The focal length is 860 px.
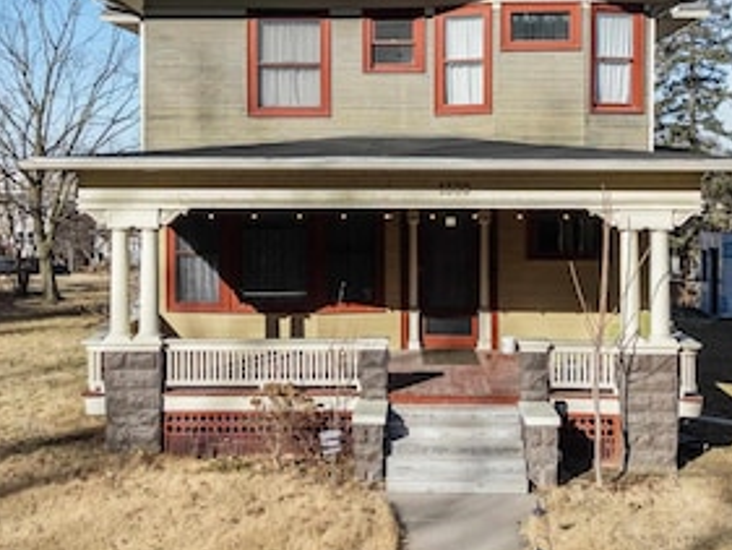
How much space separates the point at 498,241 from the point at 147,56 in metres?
6.27

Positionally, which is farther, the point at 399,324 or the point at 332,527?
the point at 399,324

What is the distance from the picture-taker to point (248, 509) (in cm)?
971

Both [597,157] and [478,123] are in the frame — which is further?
[478,123]

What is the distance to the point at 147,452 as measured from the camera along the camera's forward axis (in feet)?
38.0

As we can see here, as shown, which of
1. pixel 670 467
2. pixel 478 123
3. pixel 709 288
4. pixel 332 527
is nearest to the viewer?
pixel 332 527

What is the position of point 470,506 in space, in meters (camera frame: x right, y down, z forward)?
(1.18, 2.58, 9.91)

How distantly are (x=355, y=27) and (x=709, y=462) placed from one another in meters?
8.08

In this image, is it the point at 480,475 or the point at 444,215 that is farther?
the point at 444,215

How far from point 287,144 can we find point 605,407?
594cm

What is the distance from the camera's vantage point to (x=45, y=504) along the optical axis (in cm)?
986

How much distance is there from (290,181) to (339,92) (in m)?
2.54

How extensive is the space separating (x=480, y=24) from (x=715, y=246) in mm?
17147

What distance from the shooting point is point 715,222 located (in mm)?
34887

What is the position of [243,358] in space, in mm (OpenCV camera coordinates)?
(-1605, 1068, 11550)

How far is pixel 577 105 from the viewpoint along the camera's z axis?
1283 centimetres

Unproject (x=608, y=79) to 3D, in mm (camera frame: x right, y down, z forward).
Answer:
(3735, -3022, 12951)

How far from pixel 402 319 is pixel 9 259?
1542 inches

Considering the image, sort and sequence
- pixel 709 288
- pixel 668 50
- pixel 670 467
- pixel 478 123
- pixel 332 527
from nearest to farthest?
pixel 332 527 → pixel 670 467 → pixel 478 123 → pixel 709 288 → pixel 668 50

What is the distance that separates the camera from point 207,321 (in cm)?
1386

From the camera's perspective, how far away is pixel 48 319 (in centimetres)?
2583

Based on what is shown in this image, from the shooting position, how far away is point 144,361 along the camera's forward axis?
11476 mm

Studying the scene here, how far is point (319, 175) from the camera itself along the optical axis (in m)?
11.4
